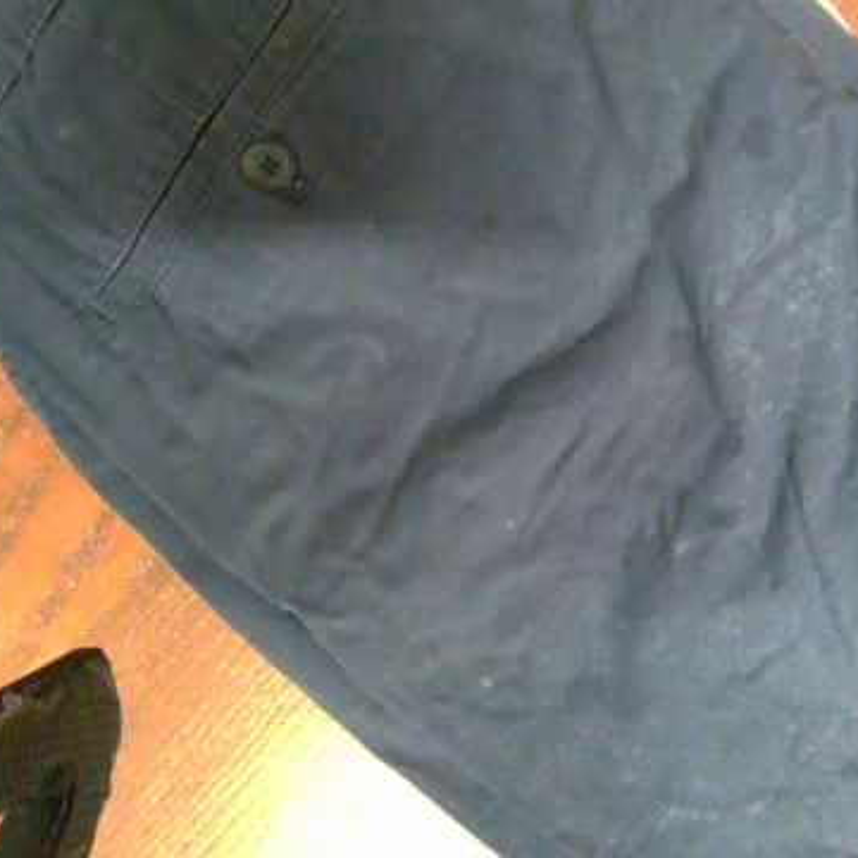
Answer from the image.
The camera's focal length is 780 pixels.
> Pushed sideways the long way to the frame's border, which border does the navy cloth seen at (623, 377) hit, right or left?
Left
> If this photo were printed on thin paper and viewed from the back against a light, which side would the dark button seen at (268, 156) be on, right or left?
Right
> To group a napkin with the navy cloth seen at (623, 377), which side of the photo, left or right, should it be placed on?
Right
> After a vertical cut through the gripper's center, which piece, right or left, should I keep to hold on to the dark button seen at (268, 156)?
Left
